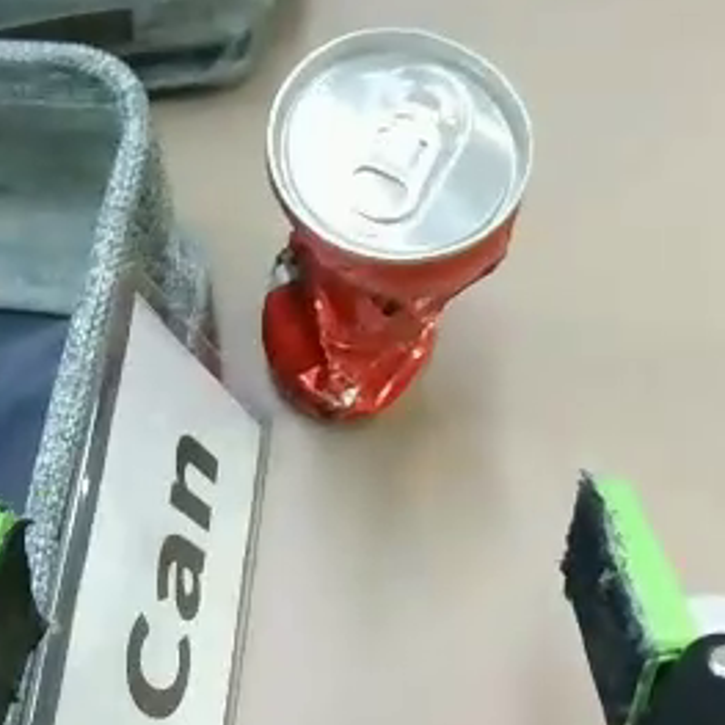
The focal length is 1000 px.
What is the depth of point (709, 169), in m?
0.327
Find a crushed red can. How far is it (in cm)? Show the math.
Position in the image: (398, 136)
Opposite edges: (290, 222), (511, 228)
Size in pixels = sqrt((511 - 290)^2 + (228 - 222)^2) = 221 px
Physical size: about 4.2 cm
Distance from the camera = focal length * physical size / size in pixels = 1000 * 4.2 / 221 = 19.0 cm
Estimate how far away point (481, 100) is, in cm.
19.7
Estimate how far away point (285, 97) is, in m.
0.194
